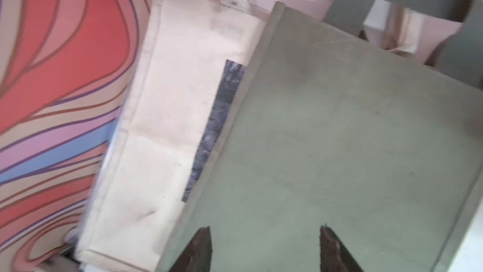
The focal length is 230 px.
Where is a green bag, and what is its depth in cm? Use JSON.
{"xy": [342, 140], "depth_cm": 24.0}
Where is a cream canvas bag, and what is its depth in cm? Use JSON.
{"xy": [174, 122], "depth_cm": 27.6}
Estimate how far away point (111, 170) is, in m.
0.27
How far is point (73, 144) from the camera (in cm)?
28.2
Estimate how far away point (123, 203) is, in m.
0.27
